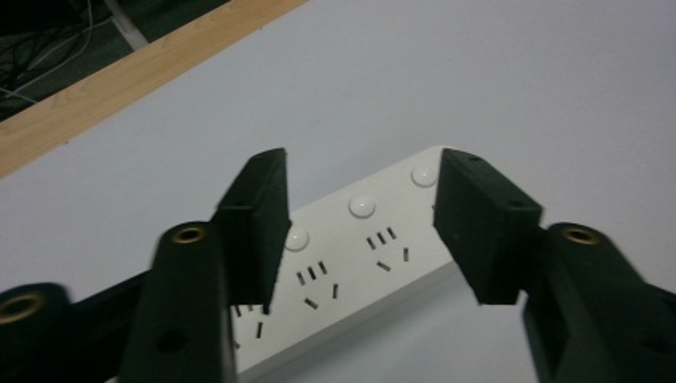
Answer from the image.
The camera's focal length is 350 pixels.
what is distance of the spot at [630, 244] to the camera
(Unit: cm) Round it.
The spot at [630, 244] sits about 21 centimeters away.

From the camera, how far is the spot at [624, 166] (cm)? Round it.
Its depth is about 24 centimeters.

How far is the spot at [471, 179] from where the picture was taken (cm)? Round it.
The camera is 9 centimeters from the spot at [471, 179].

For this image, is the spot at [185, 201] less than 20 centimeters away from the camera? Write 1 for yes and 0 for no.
0

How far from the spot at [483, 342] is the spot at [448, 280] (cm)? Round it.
~4 centimeters

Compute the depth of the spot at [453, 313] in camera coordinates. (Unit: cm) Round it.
That's 20 centimeters.

